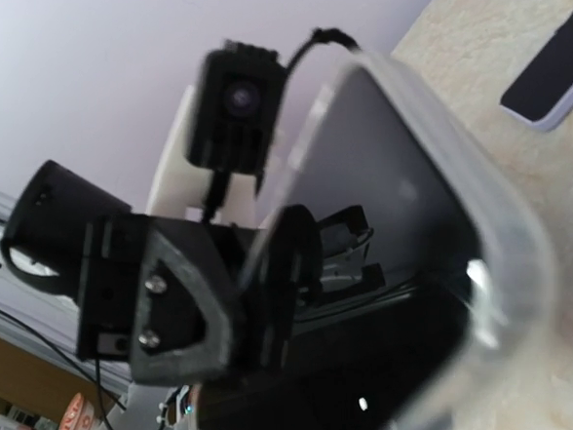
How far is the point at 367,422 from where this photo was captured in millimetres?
74

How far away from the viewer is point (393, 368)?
0.233 ft

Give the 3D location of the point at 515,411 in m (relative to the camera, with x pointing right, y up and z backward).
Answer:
(0.132, -0.113, -0.260)

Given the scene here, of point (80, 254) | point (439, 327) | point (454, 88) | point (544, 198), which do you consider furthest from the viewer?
point (454, 88)

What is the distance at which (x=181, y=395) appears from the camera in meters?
0.659

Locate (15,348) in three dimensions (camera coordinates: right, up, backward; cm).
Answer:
(-89.0, -43.7, -147.5)

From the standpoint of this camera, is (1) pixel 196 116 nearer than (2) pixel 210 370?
No

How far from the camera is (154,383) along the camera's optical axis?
0.175 meters

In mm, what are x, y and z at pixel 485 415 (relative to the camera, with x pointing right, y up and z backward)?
(120, -120, -274)

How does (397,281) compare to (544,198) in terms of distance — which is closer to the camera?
(397,281)

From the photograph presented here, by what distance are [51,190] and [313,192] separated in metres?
0.192

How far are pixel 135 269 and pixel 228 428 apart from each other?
0.265 ft

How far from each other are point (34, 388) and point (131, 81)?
129.8 cm

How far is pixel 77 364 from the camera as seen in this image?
2.675ft

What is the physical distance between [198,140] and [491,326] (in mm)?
162

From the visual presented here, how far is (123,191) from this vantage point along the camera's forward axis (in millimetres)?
747

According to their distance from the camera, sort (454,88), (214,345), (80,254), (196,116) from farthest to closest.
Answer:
(454,88)
(80,254)
(196,116)
(214,345)

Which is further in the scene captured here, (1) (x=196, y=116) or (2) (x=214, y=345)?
(1) (x=196, y=116)

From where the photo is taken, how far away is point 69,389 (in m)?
1.554

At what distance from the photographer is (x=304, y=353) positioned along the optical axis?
4.12 inches

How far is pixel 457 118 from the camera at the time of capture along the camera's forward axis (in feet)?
1.552

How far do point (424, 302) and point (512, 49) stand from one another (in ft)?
1.547

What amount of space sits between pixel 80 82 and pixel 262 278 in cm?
64.6
